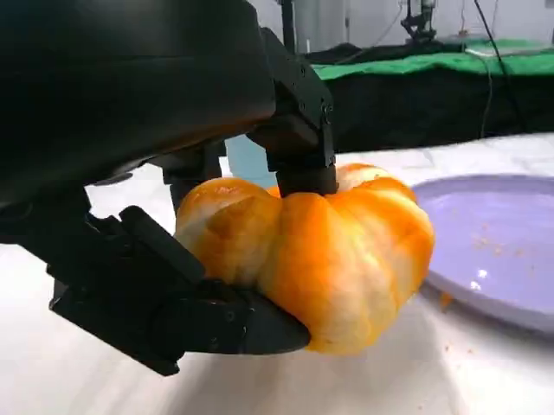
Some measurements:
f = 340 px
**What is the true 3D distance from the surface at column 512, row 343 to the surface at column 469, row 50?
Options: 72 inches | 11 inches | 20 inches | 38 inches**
38 inches

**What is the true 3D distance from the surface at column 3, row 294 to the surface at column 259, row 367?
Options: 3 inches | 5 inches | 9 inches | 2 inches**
9 inches

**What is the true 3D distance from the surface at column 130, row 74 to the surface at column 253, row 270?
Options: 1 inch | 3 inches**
3 inches

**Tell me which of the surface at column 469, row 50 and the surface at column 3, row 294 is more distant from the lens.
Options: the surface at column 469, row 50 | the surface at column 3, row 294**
the surface at column 469, row 50

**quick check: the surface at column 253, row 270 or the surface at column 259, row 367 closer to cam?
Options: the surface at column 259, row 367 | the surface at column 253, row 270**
the surface at column 253, row 270

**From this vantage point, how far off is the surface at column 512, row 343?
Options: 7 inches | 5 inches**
7 inches

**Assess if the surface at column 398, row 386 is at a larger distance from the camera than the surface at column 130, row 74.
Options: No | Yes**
Yes

